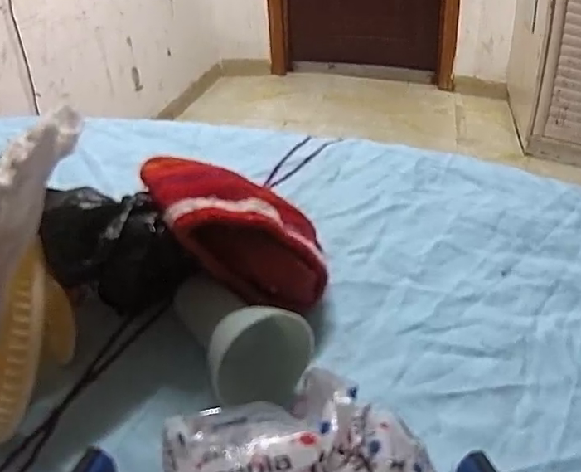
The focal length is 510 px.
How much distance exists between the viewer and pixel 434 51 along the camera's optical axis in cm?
232.4

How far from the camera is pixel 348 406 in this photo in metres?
0.098

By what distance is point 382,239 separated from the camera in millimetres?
214

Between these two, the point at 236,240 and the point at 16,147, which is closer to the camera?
the point at 16,147

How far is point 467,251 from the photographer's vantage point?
0.672 ft

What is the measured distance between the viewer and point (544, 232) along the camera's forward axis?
210mm

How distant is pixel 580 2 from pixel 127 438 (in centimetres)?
187.9

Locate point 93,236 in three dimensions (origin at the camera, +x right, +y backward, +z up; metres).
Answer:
(-0.064, -0.158, 0.001)

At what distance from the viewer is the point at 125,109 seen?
1807 millimetres

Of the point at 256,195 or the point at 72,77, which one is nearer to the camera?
the point at 256,195

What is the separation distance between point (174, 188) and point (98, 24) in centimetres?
167.6

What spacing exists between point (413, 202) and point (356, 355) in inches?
3.69

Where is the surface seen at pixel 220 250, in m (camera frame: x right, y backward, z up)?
(-0.022, -0.161, -0.004)

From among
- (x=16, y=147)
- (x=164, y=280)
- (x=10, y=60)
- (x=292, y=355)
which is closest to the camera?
(x=16, y=147)

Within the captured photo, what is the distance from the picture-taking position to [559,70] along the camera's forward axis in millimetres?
1603

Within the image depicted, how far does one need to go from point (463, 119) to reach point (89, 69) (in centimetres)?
149.5

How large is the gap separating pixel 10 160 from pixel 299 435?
0.105 meters

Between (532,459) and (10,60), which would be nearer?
(532,459)

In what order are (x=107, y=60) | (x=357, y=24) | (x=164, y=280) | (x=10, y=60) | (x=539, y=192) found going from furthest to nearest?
(x=357, y=24), (x=107, y=60), (x=10, y=60), (x=539, y=192), (x=164, y=280)

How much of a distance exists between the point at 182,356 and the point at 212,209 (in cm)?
5.2

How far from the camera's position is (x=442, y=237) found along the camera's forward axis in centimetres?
21.3

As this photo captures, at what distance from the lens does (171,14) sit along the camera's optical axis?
6.691 feet

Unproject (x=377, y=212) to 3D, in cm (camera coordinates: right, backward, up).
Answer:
(3.9, -22.8, 1.1)
